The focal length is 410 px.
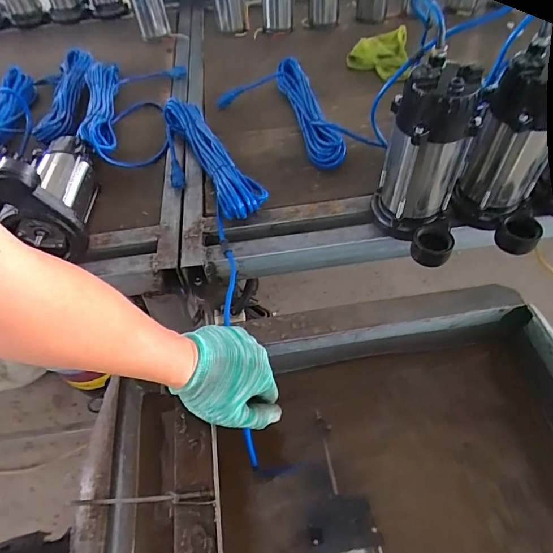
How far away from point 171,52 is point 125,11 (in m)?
0.466

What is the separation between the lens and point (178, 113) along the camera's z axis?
84.6 centimetres

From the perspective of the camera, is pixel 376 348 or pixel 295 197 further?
pixel 295 197

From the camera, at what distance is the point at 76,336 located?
279 mm

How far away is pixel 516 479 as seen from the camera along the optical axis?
52.6cm

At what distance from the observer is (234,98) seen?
90.8 centimetres

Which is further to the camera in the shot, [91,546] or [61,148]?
[61,148]

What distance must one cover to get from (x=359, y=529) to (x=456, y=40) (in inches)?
44.29

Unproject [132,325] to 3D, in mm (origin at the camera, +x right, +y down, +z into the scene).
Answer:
(-122, 42, 346)

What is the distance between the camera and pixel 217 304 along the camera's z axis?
0.719 metres

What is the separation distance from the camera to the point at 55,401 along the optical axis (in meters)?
1.421

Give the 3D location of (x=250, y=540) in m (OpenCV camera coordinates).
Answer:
(-0.029, 0.302, 0.466)

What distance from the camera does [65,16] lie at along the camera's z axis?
135.2 cm

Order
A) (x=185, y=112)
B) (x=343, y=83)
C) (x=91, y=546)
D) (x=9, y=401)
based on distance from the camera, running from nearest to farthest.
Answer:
(x=91, y=546) → (x=185, y=112) → (x=343, y=83) → (x=9, y=401)

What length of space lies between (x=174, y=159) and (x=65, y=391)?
1047mm

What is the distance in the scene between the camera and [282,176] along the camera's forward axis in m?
0.778

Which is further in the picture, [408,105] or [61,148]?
[61,148]

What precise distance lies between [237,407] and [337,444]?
0.226 meters

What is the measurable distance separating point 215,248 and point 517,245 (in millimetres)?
454

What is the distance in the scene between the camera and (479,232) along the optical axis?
675 millimetres

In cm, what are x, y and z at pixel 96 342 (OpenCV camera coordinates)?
(-13.1, 4.8, 29.6)

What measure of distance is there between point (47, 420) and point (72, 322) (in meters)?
1.275

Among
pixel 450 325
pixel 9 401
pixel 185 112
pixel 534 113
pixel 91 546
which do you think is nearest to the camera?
pixel 91 546
